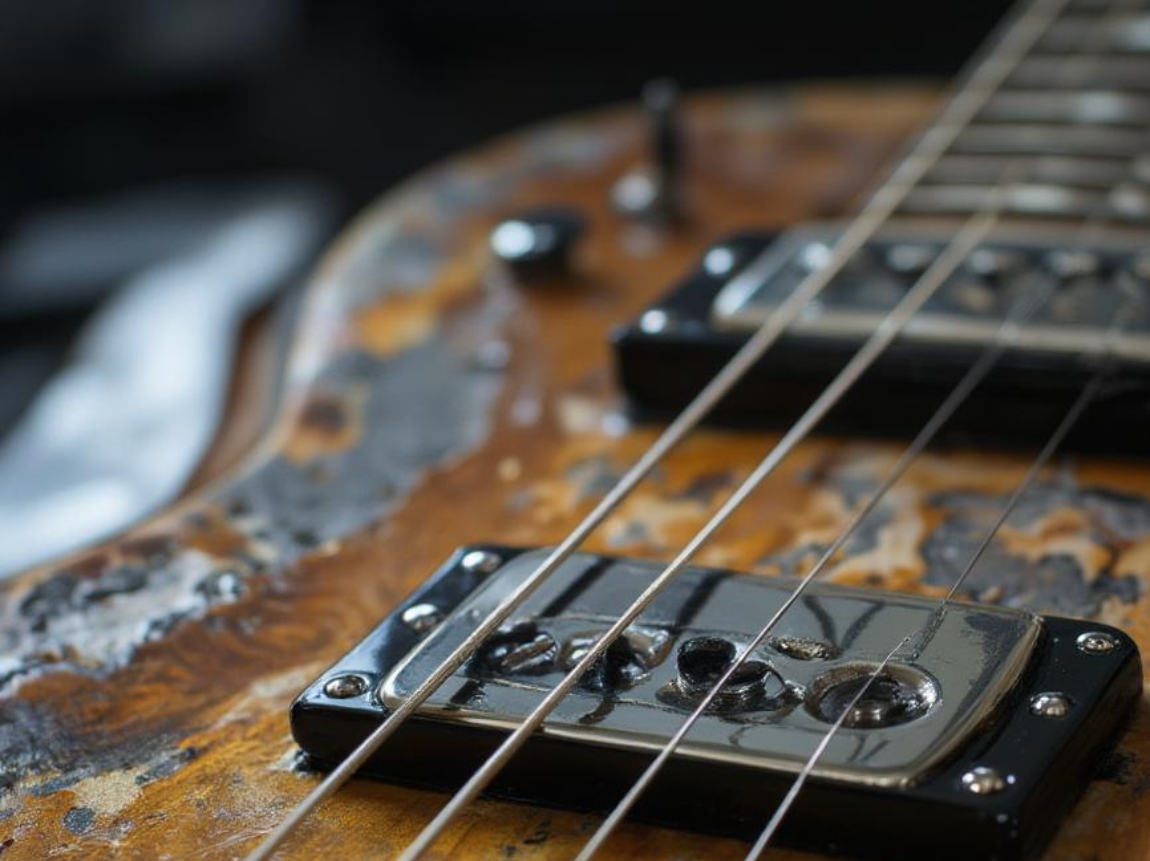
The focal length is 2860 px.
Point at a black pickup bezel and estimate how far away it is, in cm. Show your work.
Pixel: (753, 796)
Edge pixels: (298, 728), (1086, 776)
Size in pixels = √((1086 − 298)² + (776 − 728)²) = 789 px
Real size ≈ 8.7 cm
Distance from the camera = focal length × real size ÷ size in pixels = 2860 × 8.7 ÷ 789 = 31.5 cm
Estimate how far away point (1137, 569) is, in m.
0.368
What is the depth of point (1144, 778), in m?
0.320
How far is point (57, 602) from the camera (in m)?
0.386
